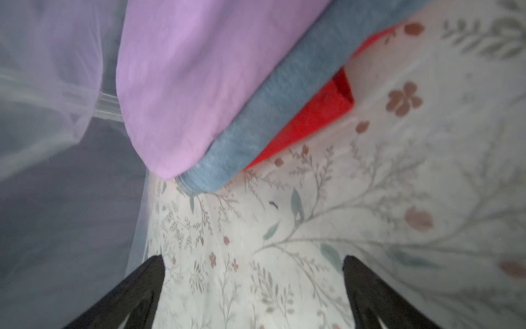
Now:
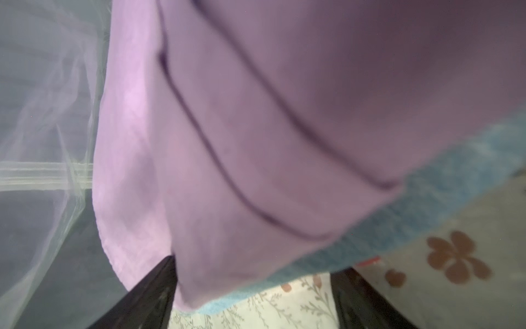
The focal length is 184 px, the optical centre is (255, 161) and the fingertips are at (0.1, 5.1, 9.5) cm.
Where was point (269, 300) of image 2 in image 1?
[264, 178]
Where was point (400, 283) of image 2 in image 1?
[365, 128]
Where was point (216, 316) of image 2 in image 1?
[213, 208]
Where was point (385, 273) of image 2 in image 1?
[356, 126]
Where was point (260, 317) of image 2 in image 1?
[254, 194]
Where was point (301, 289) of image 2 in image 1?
[292, 160]
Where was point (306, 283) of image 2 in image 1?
[296, 153]
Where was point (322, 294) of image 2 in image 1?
[308, 157]
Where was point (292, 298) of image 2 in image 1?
[283, 169]
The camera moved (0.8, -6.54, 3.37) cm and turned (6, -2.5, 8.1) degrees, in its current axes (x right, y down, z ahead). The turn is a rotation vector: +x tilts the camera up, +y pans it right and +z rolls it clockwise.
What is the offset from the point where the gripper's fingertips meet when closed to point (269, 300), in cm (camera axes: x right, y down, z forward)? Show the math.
Match in image 1: (264, 178)
Lens distortion: small
Corrected for the turn = (264, 178) rotated by (-6, 2.5, -8.1) degrees = (276, 196)
Shift in y = 196 − 300 = -104 px
Pixels from centre = 196 − 161 = 35 px
Depth = (focal length × move down − pixels from centre × move ahead) ÷ shift = (184 × (-6.54) − 35 × 3.37) ÷ (-104) = (-1203.36 − 117.95) ÷ (-104) = -1321.31 ÷ (-104) = 12.7 cm
Right of the camera ≈ 1.0 cm
Down from the camera ≈ 8.9 cm
From the fingertips = (right, down, depth) − fingertips = (1.0, 8.9, 12.7) − (0.1, 5.1, 9.5) = (0.9, 3.8, 3.2) cm
Would closing now pinch that exact spot? no
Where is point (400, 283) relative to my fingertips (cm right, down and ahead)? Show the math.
Match in image 1: (365, 128)
Lens distortion: small, but non-square pixels can throw off triangulation
Estimated depth ≈ 7.9 cm
Right of the camera ≈ 6.2 cm
Down from the camera ≈ 4.9 cm
From the fingertips = (right, down, depth) − fingertips = (6.2, 4.9, 7.9) − (0.1, 5.1, 9.5) = (6.1, -0.2, -1.6) cm
Would closing now pinch that exact spot? no
